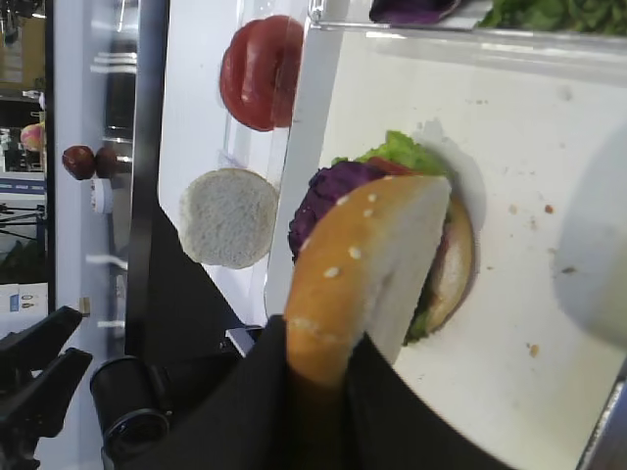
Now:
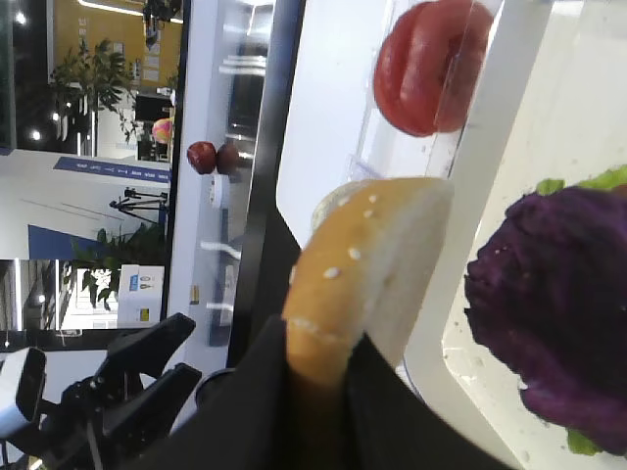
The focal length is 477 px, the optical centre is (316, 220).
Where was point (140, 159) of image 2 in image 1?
[9, 170]
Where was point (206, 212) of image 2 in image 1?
[89, 221]
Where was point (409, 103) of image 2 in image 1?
[250, 103]
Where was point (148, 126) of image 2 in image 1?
[15, 133]
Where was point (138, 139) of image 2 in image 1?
[5, 148]
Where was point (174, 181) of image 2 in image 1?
[51, 192]
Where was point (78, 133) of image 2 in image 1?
out of view
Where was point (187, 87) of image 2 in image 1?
[57, 89]
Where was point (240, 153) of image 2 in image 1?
[119, 157]
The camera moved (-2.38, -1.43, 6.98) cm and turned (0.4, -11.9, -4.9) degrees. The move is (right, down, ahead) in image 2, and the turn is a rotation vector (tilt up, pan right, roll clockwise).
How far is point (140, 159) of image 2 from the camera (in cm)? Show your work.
Same point in image 1: (9, 170)
Lens distortion: small
With the camera's turn undone = (9, 170) rotated by (-0.4, 11.9, 4.9) degrees = (139, 159)
Shift in x = 139 - 140 = -1 px, too small to triangulate
Depth ≈ 508.1 cm
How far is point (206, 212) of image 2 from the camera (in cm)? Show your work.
Same point in image 1: (89, 221)
Lens distortion: small
With the camera's turn undone = (89, 221) rotated by (-0.4, 11.9, 4.9) degrees = (201, 210)
Shift in x = 201 - 206 = -5 px, too small to triangulate
Depth ≈ 154.5 cm
